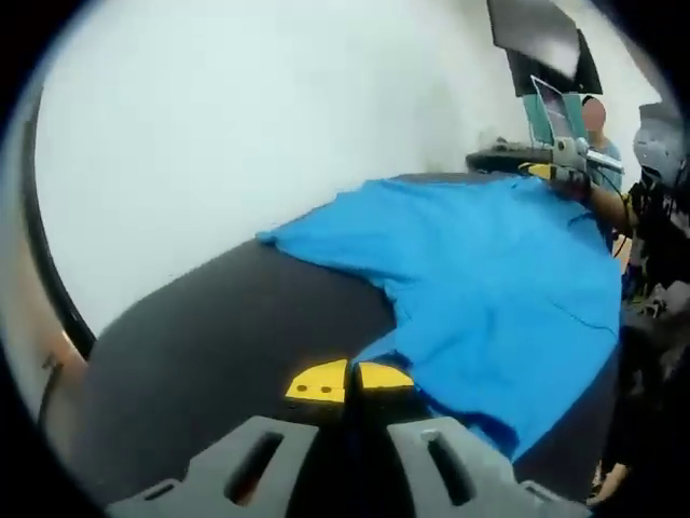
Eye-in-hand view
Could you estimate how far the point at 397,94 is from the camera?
76.3 cm.

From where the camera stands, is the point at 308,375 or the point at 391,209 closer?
The point at 308,375.

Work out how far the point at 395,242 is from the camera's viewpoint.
31.0 cm.

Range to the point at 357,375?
9.5 cm.

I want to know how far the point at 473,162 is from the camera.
124.1 cm.

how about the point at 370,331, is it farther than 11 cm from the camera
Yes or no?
Yes.

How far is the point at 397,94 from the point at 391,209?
68.8 cm.

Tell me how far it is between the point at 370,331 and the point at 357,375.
9.1 cm.

